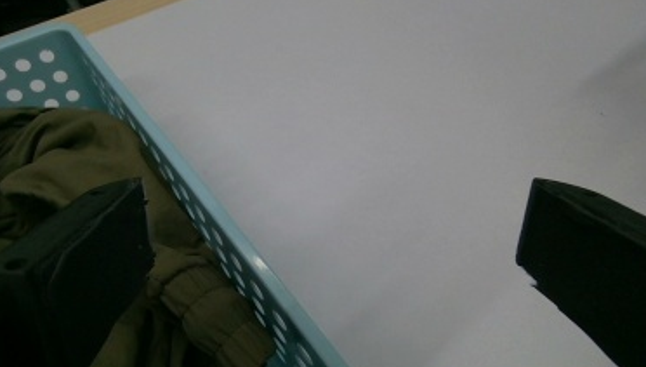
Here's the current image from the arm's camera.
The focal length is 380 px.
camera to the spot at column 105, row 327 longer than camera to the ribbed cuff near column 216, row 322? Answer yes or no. no
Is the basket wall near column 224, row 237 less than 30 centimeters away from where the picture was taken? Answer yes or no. yes
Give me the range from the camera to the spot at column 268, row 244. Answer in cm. It's about 23.1 centimeters away.
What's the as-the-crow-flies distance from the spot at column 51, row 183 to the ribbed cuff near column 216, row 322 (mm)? Roughly 108 millimeters.
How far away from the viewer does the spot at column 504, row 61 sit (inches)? Looks like 13.6 inches.
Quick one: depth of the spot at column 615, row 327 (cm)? That's 7.0 centimeters.
